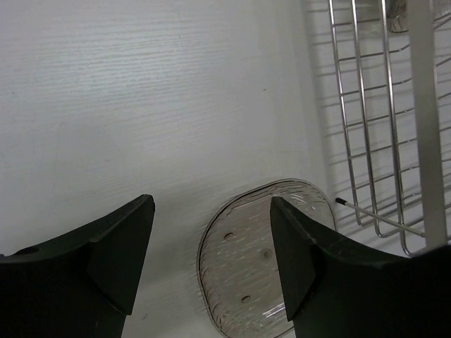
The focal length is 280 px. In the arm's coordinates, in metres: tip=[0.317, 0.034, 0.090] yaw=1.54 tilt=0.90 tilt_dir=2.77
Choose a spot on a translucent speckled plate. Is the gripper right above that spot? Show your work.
Translucent speckled plate: pixel (237, 264)
Spot straight below the gripper: (175, 186)
Gap right in the picture: about 0.055 m
Gap up in the picture: about -0.073 m
Picture right, in the arm's axes = (cos(yaw), sin(yaw)) = (cos(1.54), sin(1.54)) = (0.031, 1.000)
Picture up, in the arm's axes = (-sin(yaw), cos(yaw)) = (-1.000, 0.031)
Move = gap right * picture right + gap up * picture up = 0.055 * (0.031, 1.000) + (-0.073) * (-1.000, 0.031) = (0.075, 0.053) m
Goal = tip + move = (0.317, 0.034) + (0.075, 0.053) = (0.392, 0.087) m
Length of the move = sqrt(0.075^2 + 0.053^2) = 0.092 m
Lined up (within 0.02 m)? 0.092 >= 0.02, so no
